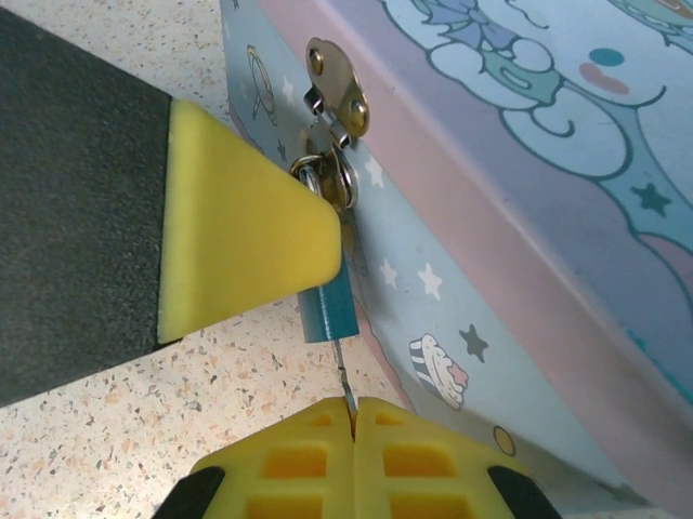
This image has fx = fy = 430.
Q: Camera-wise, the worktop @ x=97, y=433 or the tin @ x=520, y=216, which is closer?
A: The tin
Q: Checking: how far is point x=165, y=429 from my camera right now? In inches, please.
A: ~6.4 inches
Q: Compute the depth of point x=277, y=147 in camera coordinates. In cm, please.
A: ~14.4 centimeters
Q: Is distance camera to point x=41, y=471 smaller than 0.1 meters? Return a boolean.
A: False
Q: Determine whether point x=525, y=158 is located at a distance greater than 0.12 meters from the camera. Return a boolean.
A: False
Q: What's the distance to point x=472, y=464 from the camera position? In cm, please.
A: ~6.4 centimeters
